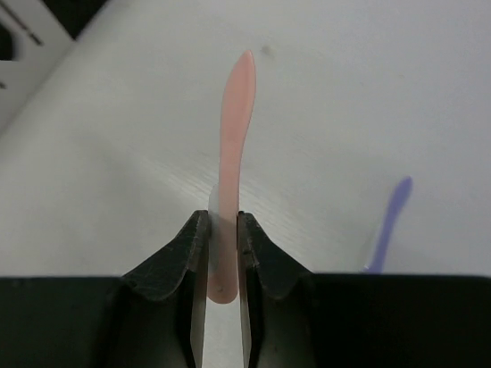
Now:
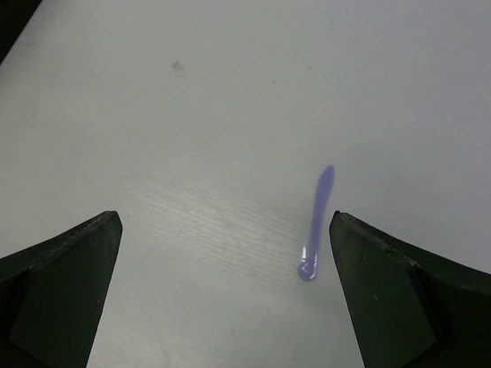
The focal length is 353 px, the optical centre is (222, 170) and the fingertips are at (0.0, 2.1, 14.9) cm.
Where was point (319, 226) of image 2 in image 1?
[387, 236]
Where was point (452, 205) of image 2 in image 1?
out of view
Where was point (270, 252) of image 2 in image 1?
[334, 251]
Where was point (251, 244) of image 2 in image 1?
[316, 240]
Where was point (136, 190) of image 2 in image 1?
[208, 166]
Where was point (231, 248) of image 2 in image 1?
[296, 240]
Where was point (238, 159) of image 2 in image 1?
[316, 155]
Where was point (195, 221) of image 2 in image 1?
[264, 207]
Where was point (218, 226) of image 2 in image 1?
[286, 216]
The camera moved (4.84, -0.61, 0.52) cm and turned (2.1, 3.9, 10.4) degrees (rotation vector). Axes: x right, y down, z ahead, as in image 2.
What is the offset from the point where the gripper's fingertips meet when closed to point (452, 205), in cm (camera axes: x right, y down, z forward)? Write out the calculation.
Same point in image 1: out of view, so can't triangulate
Depth by eye ≈ 29.9 cm
Right of the camera ≈ 19.7 cm
Down from the camera ≈ 3.1 cm
Offset = (right, down, depth) - fingertips = (19.7, 3.1, 29.9) - (0.0, 2.1, 14.9) = (19.7, 1.0, 15.0) cm
Is that point where the fingertips would close? no
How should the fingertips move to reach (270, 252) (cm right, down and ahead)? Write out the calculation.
Same point in image 1: (334, 251)
Lens distortion: small
Without the rotation = (334, 251) rotated by (-2.1, -3.9, -10.4) degrees = (323, 244)
Shift in x = 323 - 270 = 53 px
Pixels from centre = 323 - 222 = 101 px
Depth = (focal length × move right - pixels from centre × move ahead) / shift = (353 × 4.84 - 101 × 0.52) / 53 = (1708.52 - 52.52) / 53 = 1656 / 53 = 31.2 cm
Right of the camera = (x - centre x) × depth / focal length = (270 - 222) × 31.2 / 353 = 4.2 cm
Down from the camera = (y - centre y) × depth / focal length = (252 - 170) × 31.2 / 353 = 7.2 cm
Offset = (right, down, depth) - fingertips = (4.2, 7.2, 31.2) - (0.0, 2.1, 14.9) = (4.2, 5.1, 16.3) cm
Is that point where the fingertips would close? no
